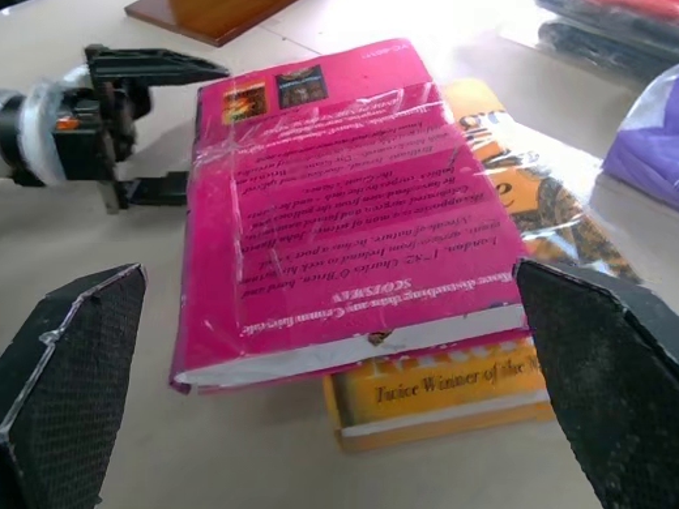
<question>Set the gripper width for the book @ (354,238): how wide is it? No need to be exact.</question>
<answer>The book @ (354,238): about 144 millimeters.</answer>
